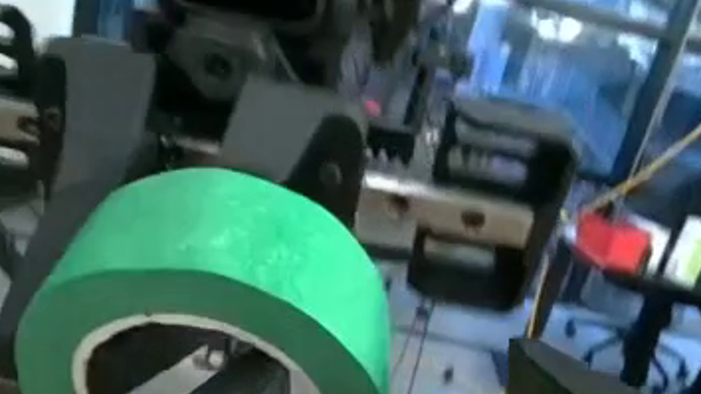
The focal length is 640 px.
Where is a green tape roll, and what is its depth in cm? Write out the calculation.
Pixel: (204, 250)
Edges: (41, 290), (388, 363)
Apparent size = sqrt((388 - 41)**2 + (363 - 290)**2) = 355 px
Physical size ~ 5.5 cm
Distance from the camera = focal length * physical size / apparent size = 640 * 5.5 / 355 = 9.9 cm
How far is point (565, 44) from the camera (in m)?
3.592
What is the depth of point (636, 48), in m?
3.585
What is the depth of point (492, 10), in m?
3.545
